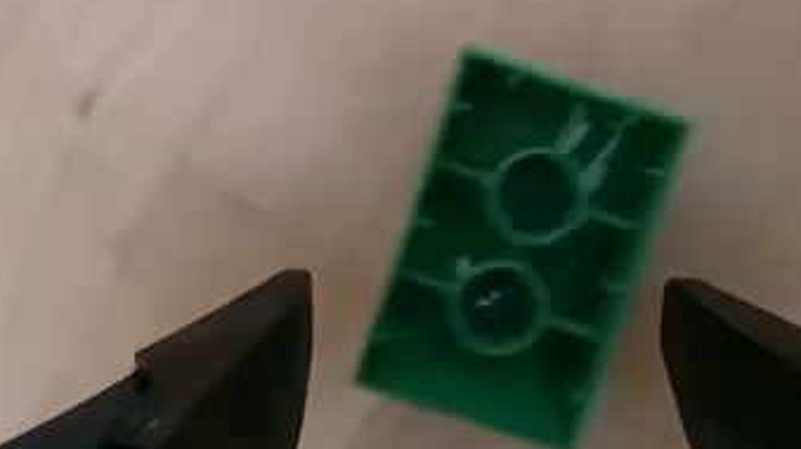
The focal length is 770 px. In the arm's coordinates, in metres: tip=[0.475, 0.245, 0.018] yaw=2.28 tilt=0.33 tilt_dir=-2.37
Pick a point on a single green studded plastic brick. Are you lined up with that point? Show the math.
Single green studded plastic brick: pixel (528, 249)
Where the gripper would land: (491, 313)
Offset right in the image ~ 0.005 m
Offset up in the image ~ 0.010 m
Image right, in the arm's axes = (cos(yaw), sin(yaw)) = (cos(2.28), sin(2.28)) = (-0.651, 0.759)
Image up, in the arm's axes = (-sin(yaw), cos(yaw)) = (-0.759, -0.651)
Move = offset right * image right + offset up * image up = 0.005 * (-0.651, 0.759) + 0.010 * (-0.759, -0.651) = (-0.011, -0.003) m
New position = tip + move = (0.475, 0.245) + (-0.011, -0.003) = (0.464, 0.242) m
Length of the move = sqrt((-0.011)**2 + (-0.003)**2) = 0.011 m
Lined up (within 0.02 m)? 0.011 < 0.02, so yes
